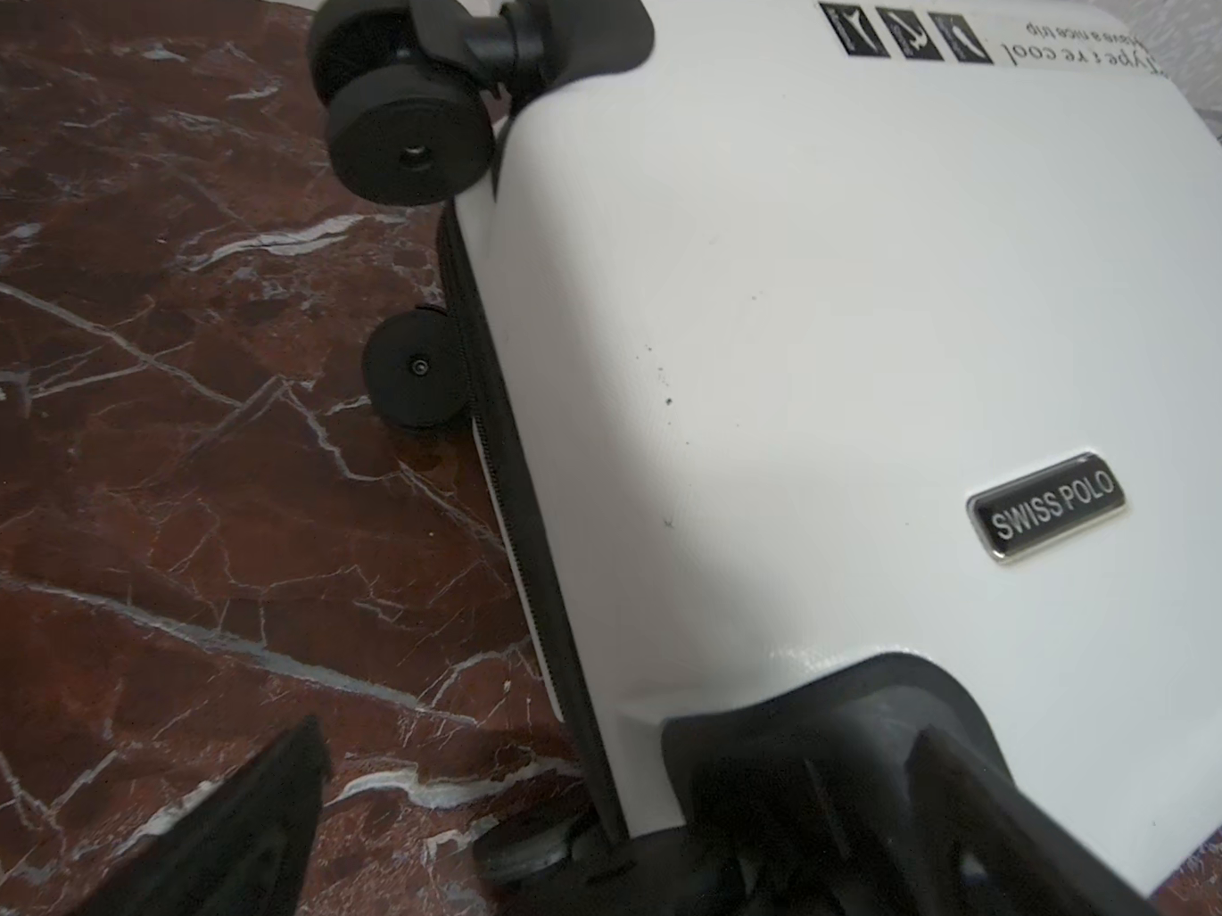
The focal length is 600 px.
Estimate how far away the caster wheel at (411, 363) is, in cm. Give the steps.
True size ≈ 5.9 cm
Opposite edges: (401, 313), (426, 431)
Size in pixels = sqrt((426 - 401)^2 + (431 - 313)^2) = 121 px
Depth = focal length * true size / size in pixels = 600 * 5.9 / 121 = 29.3 cm
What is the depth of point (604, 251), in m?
0.158
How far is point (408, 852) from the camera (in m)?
0.274
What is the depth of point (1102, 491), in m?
0.170
